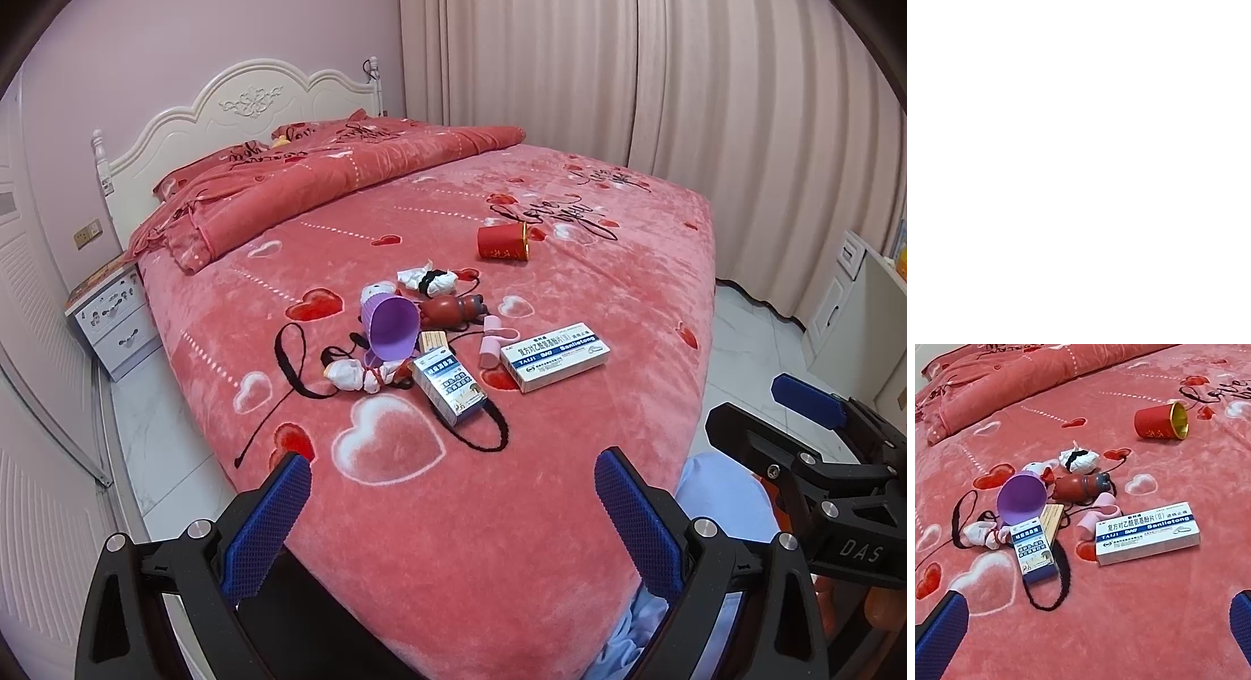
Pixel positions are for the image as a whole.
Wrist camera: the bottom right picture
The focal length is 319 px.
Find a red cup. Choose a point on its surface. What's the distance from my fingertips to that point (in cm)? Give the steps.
Where the fingertips would meet: pixel (1098, 592), depth: about 12.9 cm
Red cup: pixel (1160, 420), depth: about 51.0 cm
Forward = object depth - fingertip depth = 51.0 - 12.9 = 38.1 cm
Right of the fingertips: about 10.6 cm
Down from the fingertips: about -17.8 cm
Distance = sqrt(forward^2 + right^2 + down^2) = sqrt(38.1^2 + 10.6^2 + (-17.8)^2) = 43.4 cm
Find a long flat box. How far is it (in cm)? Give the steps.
Location: (1147, 533)
Opposite edges: (1095, 545), (1196, 522)
Span in pixels = sqrt((1196 - 1095)^2 + (545 - 522)^2) = 104 px
True span: about 11.1 cm
Depth = focal length * true span / span in pixels = 319 * 11.1 / 104 = 34.0 cm
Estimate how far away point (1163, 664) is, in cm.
24.2
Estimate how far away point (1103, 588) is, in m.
0.313
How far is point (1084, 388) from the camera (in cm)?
94.4
